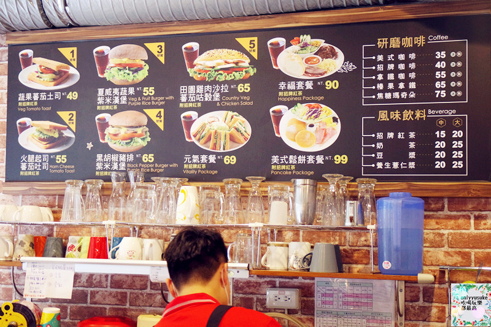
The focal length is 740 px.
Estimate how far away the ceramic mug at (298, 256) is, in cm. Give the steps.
Opposite edges: (299, 241), (299, 269)
Physical span: about 9.7 cm
Span in pixels = 269 - 241 = 28 px
Depth = focal length * physical span / span in pixels = 740 * 9.7 / 28 = 256.4 cm
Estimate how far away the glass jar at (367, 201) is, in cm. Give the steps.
Opposite edges: (366, 178), (366, 225)
Physical span: about 16.3 cm
Span in pixels = 225 - 178 = 47 px
Depth = focal length * physical span / span in pixels = 740 * 16.3 / 47 = 256.6 cm
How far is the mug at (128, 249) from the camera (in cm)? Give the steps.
Opposite edges: (115, 253), (142, 253)
Physical span: about 10.0 cm
Span in pixels = 142 - 115 = 27 px
Depth = focal length * physical span / span in pixels = 740 * 10.0 / 27 = 274.1 cm
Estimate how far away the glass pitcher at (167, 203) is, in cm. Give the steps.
Opposite edges: (168, 178), (165, 224)
Physical span: about 17.1 cm
Span in pixels = sqrt((168 - 165)^2 + (224 - 178)^2) = 46 px
Depth = focal length * physical span / span in pixels = 740 * 17.1 / 46 = 275.1 cm
